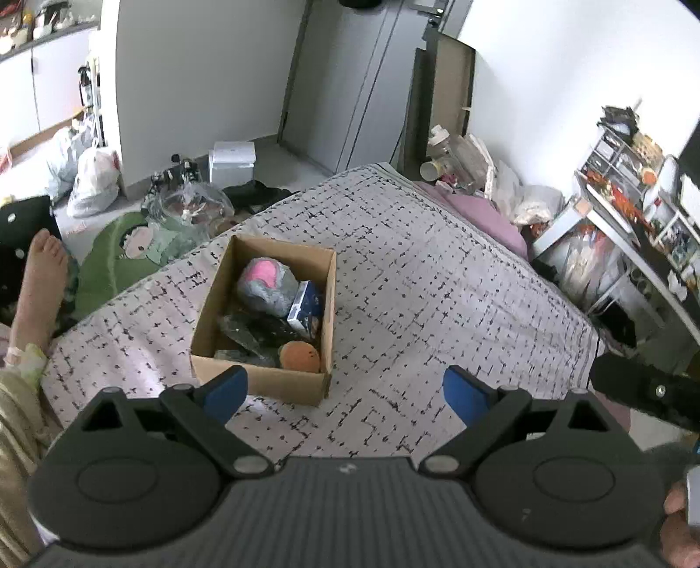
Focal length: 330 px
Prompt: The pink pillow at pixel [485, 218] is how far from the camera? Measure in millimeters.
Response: Its depth is about 807 mm.

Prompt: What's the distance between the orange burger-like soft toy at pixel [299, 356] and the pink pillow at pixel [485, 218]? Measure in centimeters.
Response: About 65.5 cm apart.

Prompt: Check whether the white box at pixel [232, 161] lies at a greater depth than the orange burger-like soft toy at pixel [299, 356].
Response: yes

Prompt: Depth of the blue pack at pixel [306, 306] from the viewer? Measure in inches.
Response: I'd estimate 17.1 in.

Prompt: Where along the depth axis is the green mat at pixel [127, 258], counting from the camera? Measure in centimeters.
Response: It's roughly 98.5 cm from the lens.

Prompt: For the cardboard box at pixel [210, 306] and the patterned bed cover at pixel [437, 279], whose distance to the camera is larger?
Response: The patterned bed cover is deeper.

